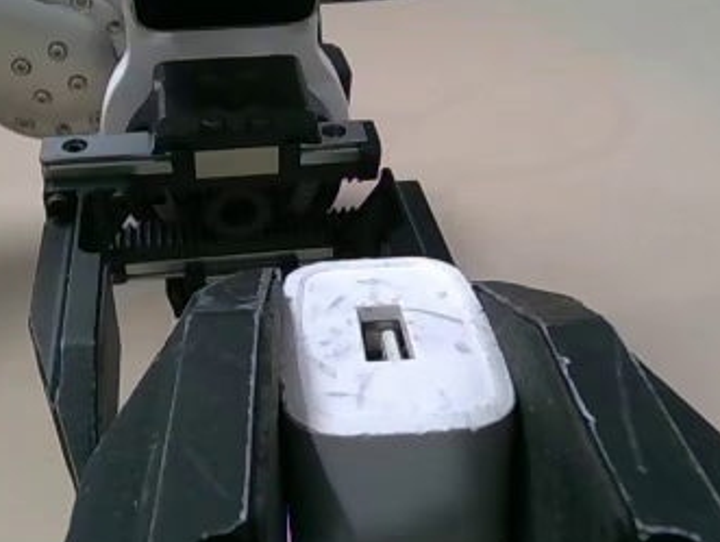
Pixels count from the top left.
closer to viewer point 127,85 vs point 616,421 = Point 616,421
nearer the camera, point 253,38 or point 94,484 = Point 94,484
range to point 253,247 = 0.192 metres
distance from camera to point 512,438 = 0.080 metres
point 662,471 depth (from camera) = 0.065 metres
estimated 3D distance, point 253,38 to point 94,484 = 0.148 metres
